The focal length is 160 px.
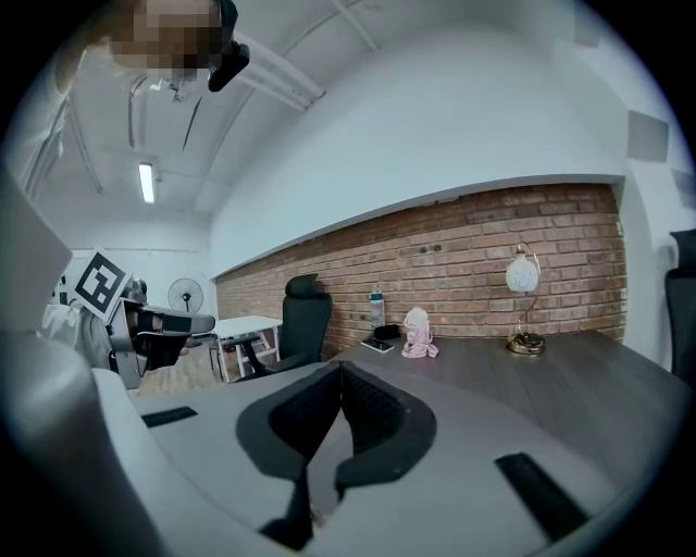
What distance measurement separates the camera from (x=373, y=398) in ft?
0.252

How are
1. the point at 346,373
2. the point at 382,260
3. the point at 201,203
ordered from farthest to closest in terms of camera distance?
1. the point at 201,203
2. the point at 382,260
3. the point at 346,373

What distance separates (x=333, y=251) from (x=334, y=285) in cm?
23.2

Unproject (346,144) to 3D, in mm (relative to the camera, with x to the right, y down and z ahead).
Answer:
(2, -856, 857)

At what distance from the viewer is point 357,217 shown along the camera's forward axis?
2.795 ft

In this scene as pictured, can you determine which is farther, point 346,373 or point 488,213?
point 488,213

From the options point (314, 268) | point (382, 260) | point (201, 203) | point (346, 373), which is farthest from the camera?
point (201, 203)

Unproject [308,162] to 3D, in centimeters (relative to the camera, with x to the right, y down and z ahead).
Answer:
(-28.3, -88.2, 106.0)

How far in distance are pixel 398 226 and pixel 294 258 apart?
2.967ft

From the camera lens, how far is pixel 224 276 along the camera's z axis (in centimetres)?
269.0

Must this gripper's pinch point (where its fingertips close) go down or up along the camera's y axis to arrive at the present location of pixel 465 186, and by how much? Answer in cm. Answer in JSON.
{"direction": "up", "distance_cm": 43.9}

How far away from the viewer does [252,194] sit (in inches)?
64.19

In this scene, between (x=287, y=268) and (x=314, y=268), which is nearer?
(x=314, y=268)

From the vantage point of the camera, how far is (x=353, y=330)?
1.023 metres

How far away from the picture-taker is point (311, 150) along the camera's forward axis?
3.427ft

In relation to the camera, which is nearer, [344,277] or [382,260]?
[382,260]

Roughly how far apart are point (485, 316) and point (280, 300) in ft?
5.129

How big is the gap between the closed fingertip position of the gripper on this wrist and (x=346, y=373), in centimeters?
1.4

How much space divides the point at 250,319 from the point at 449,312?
1.772m

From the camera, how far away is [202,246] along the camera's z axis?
9.911 feet

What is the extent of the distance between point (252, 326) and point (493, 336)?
64.05 inches

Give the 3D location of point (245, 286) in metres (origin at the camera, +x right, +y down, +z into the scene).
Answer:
(-1.388, 0.092, 2.048)

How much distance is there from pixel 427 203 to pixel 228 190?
3.143 meters

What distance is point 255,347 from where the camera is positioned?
1.254 meters

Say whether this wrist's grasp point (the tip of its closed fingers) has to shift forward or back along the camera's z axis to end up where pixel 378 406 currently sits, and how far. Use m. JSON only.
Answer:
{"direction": "back", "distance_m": 0.034}

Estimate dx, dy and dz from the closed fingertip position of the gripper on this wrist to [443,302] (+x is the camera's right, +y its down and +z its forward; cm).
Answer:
(47.6, 5.8, 61.2)

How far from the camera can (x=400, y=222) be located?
0.834m
